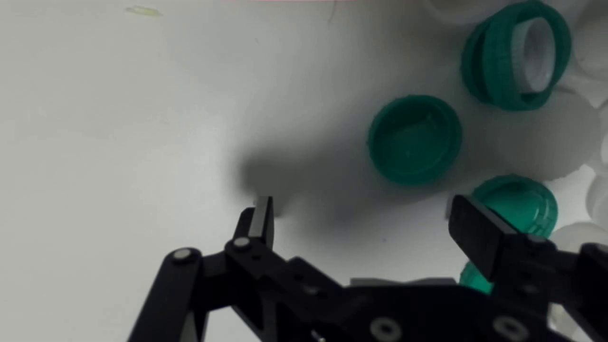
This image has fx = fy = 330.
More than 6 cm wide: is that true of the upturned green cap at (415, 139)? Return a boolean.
false

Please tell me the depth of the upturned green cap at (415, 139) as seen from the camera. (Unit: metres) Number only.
0.152

